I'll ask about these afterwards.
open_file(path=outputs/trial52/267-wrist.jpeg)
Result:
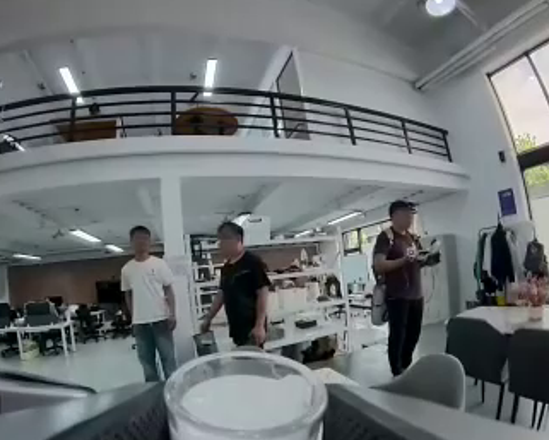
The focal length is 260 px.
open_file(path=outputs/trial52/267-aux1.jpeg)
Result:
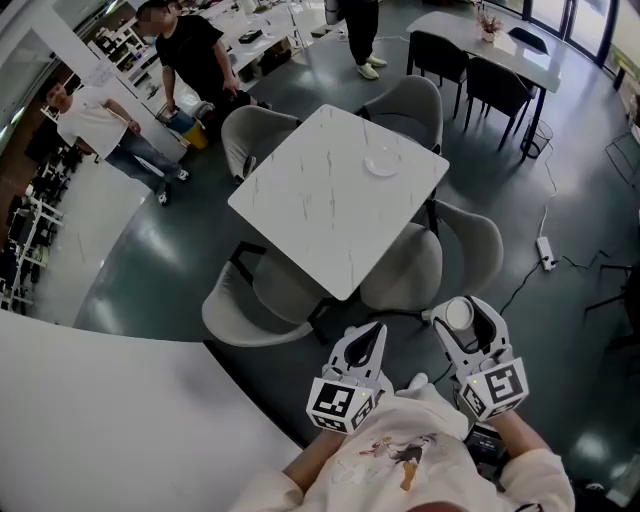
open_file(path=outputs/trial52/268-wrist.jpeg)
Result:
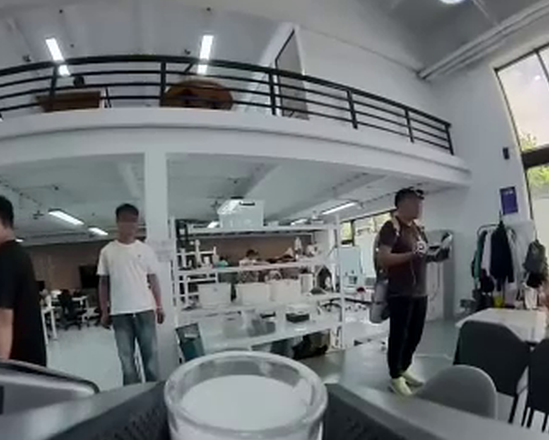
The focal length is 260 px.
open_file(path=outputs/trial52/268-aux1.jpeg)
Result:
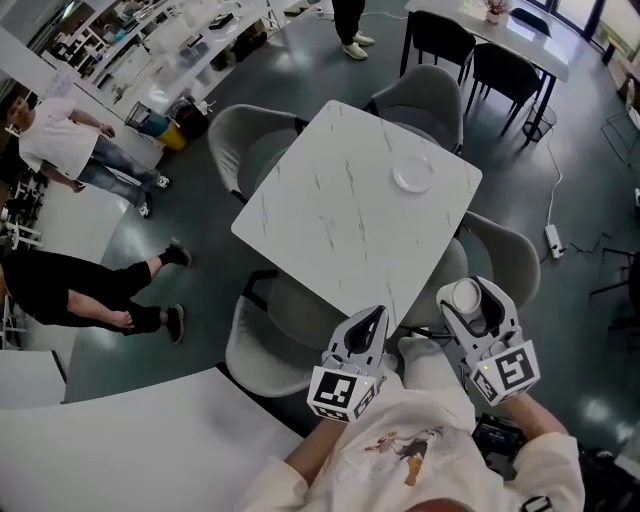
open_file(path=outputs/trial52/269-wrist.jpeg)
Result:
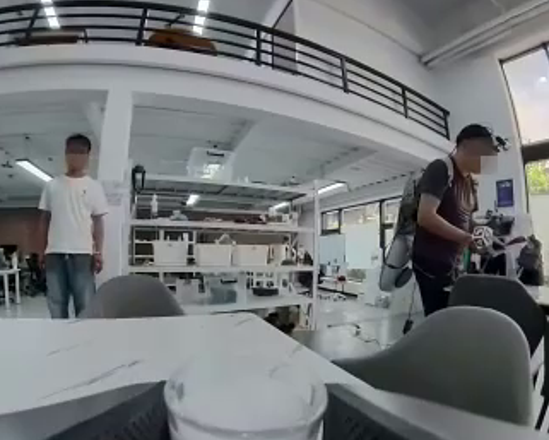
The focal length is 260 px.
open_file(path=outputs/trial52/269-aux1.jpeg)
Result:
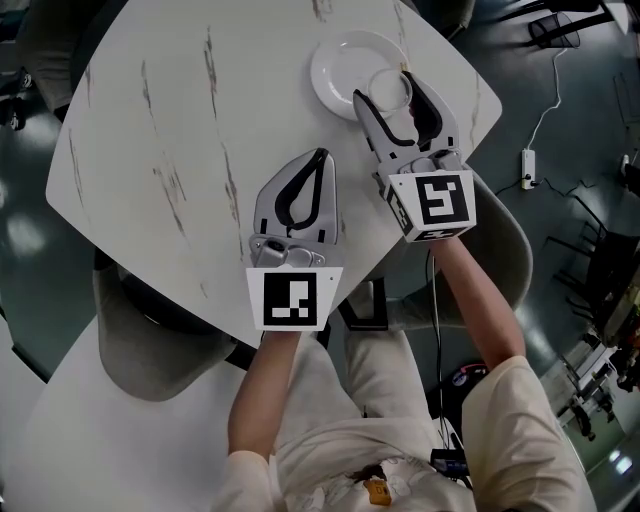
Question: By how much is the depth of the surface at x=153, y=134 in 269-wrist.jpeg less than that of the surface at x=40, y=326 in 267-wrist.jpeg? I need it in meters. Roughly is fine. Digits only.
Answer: 0.5

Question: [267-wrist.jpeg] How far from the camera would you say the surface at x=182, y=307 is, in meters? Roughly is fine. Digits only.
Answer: 2.5

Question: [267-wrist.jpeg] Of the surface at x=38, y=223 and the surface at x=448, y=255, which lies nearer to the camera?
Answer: surface at x=38, y=223

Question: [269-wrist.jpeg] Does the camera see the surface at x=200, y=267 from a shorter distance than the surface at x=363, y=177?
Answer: Yes

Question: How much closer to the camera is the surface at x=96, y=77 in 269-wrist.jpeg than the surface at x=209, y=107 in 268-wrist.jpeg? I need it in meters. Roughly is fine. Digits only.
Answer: 1.1

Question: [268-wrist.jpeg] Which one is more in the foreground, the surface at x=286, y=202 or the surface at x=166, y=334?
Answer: surface at x=166, y=334

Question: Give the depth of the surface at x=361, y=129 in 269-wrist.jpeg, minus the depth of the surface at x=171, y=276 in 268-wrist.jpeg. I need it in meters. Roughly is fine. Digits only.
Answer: 0.9

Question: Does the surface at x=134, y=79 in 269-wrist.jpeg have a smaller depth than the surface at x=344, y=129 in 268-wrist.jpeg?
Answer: Yes

